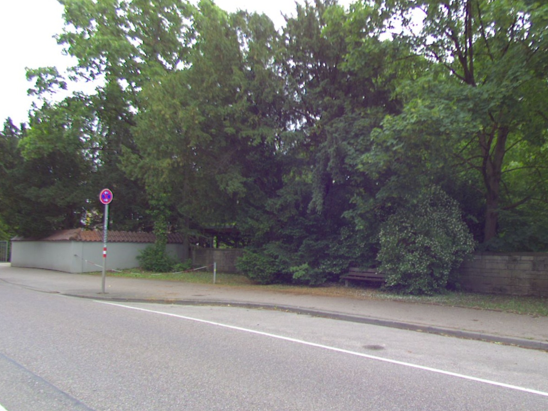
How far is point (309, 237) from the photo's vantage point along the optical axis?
16553 mm

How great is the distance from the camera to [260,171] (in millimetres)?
17367

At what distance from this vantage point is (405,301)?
38.6ft

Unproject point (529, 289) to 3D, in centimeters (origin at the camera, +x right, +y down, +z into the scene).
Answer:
(753, 239, 1264)

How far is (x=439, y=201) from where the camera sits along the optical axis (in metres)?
15.3

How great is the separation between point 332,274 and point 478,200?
18.8 feet

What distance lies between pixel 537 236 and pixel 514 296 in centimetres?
228

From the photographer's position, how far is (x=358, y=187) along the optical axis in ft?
59.5

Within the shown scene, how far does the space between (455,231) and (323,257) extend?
15.9 feet

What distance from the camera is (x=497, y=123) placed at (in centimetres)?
1107

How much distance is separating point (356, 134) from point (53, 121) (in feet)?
44.7

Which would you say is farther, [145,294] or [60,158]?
[60,158]

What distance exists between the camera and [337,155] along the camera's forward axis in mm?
12946

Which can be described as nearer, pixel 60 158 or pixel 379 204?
pixel 379 204

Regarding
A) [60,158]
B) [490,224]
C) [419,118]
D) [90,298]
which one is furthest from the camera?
[60,158]

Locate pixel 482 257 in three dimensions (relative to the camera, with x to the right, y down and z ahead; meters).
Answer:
(6.60, 1.58, 13.79)

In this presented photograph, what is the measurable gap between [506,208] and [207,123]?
10.7 m

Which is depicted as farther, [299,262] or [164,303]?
[299,262]

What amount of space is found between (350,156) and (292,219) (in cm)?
518

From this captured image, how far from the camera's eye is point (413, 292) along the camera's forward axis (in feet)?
42.4

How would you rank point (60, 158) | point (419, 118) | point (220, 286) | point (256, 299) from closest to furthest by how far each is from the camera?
point (419, 118) → point (256, 299) → point (220, 286) → point (60, 158)

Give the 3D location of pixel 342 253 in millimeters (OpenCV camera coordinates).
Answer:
(2390, 1638, 15759)

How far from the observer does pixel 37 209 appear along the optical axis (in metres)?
23.9
